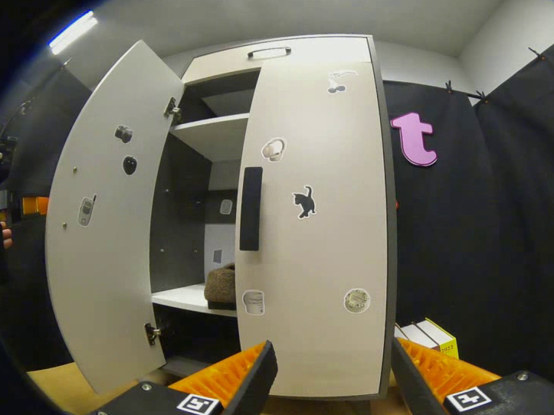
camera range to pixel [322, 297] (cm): 35.6
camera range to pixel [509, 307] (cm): 47.9
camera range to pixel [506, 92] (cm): 55.8
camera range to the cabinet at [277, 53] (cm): 51.8
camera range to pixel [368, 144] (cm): 39.2
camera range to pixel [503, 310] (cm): 50.0
